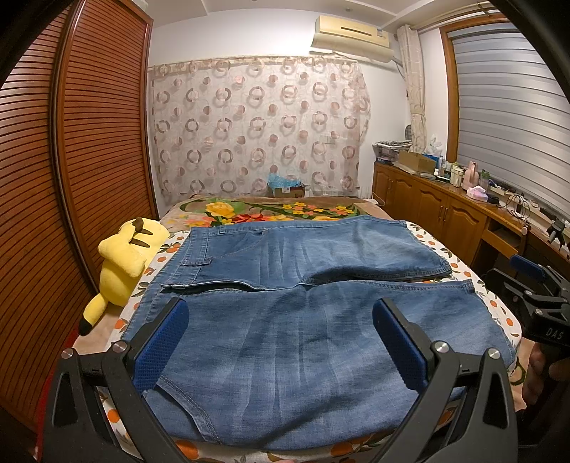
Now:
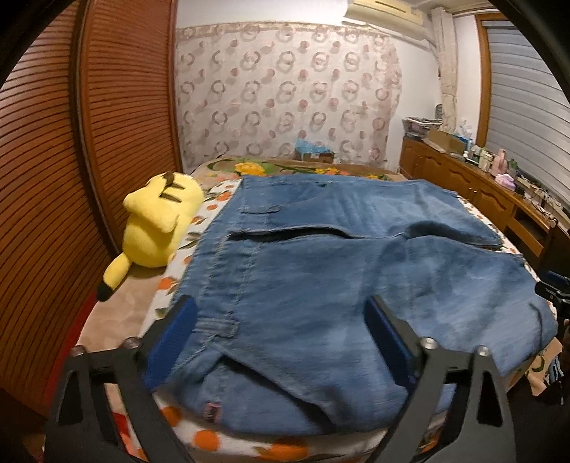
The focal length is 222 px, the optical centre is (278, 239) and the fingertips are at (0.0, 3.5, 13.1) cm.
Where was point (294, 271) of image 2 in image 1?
[201, 319]
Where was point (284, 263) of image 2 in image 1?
[194, 312]
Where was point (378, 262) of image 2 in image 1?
[269, 313]
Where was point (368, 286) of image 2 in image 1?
[255, 333]
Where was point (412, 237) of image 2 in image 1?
[318, 284]
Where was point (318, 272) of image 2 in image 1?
[218, 321]
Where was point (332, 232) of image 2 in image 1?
[237, 285]
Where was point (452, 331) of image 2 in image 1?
[333, 377]
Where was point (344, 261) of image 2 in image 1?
[240, 312]
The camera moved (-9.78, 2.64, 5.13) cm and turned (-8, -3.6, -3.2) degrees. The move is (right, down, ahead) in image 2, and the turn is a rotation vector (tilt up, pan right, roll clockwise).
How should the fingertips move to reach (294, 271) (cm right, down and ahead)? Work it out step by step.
Match in image 1: (201, 319)
Lens distortion: too large to triangulate
Depth by eye ~ 21.3 cm
Right of the camera = (x - centre x) * depth / focal length = (294 - 278) * 21.3 / 222 = 1.5 cm
Down from the camera = (y - centre y) * depth / focal length = (271 - 239) * 21.3 / 222 = 3.1 cm
From the fingertips = (right, down, depth) - fingertips = (1.5, 3.1, 21.3) - (0.0, 3.5, 13.1) = (1.5, -0.4, 8.2) cm
Between the fingers? no
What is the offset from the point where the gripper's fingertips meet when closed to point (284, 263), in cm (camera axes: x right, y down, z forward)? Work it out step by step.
Match in image 1: (194, 312)
Lens distortion: too large to triangulate
Depth by eye ~ 22.2 cm
Right of the camera = (x - centre x) * depth / focal length = (284 - 278) * 22.2 / 222 = 0.6 cm
Down from the camera = (y - centre y) * depth / focal length = (263 - 239) * 22.2 / 222 = 2.4 cm
From the fingertips = (right, down, depth) - fingertips = (0.6, 2.4, 22.2) - (0.0, 3.5, 13.1) = (0.6, -1.1, 9.1) cm
Between the fingers? no
